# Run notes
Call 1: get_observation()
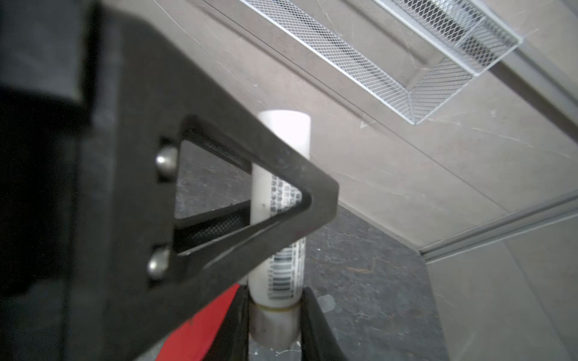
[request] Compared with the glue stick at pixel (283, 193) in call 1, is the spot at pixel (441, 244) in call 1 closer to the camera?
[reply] Nope.
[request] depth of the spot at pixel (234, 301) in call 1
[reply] 8.2 centimeters.
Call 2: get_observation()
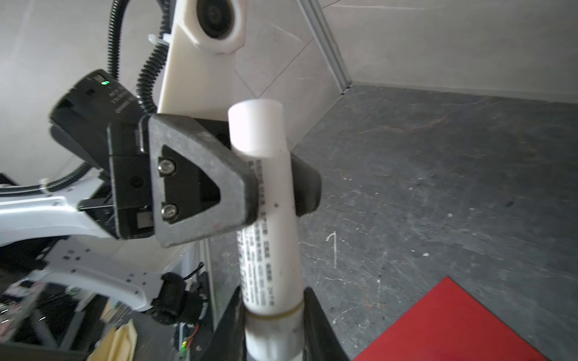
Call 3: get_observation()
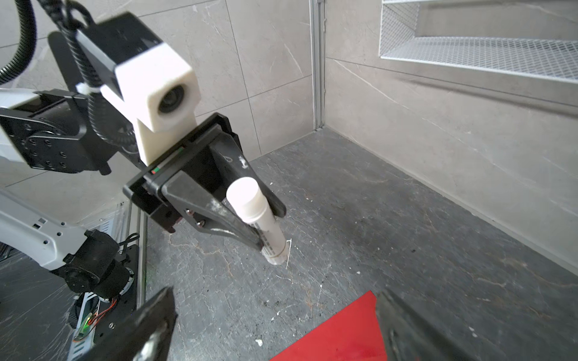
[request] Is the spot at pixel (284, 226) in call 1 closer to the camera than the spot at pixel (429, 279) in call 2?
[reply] Yep.
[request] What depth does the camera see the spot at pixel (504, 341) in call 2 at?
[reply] 21.6 centimeters.
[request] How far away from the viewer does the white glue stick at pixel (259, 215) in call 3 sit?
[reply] 14.3 centimeters.
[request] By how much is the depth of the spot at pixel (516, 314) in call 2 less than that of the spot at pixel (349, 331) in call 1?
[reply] 17.1 centimeters.
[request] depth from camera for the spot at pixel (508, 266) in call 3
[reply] 36.3 centimeters.
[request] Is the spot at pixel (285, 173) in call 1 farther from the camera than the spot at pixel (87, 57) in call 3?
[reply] Nope.
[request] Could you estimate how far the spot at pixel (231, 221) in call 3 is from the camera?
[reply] 14.4 centimeters.
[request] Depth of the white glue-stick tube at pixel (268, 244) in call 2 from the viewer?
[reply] 7.1 centimeters.
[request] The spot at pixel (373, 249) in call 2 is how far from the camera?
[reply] 35.1 centimeters.
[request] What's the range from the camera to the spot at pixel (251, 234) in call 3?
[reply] 14.3 centimeters.
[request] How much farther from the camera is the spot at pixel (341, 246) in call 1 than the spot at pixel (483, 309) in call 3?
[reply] 17.7 centimeters.
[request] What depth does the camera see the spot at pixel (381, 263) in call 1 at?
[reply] 53.1 centimeters.
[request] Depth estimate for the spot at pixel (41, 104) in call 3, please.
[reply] 21.4 centimeters.
